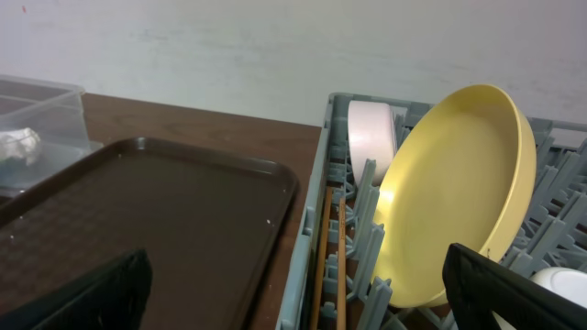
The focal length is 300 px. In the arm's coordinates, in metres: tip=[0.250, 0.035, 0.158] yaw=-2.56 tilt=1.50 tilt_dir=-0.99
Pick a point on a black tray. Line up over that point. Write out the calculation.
Black tray: pixel (188, 202)
Spot straight below the gripper: below the picture
Gap right in the picture ≈ -0.123 m
Gap up in the picture ≈ 0.239 m
Picture right, in the arm's axes = (cos(yaw), sin(yaw)) = (cos(-2.56), sin(-2.56)) = (-0.836, -0.549)
Picture up, in the arm's axes = (-sin(yaw), cos(yaw)) = (0.549, -0.836)
Move = gap right × picture right + gap up × picture up = -0.123 × (-0.836, -0.549) + 0.239 × (0.549, -0.836) = (0.234, -0.132) m
Goal = tip + move = (0.250, 0.035) + (0.234, -0.132) = (0.484, -0.097) m
Length of the move = √(0.234² + (-0.132)²) = 0.269 m
Lined up already (within 0.02 m)? 0.269 ≥ 0.02, so no
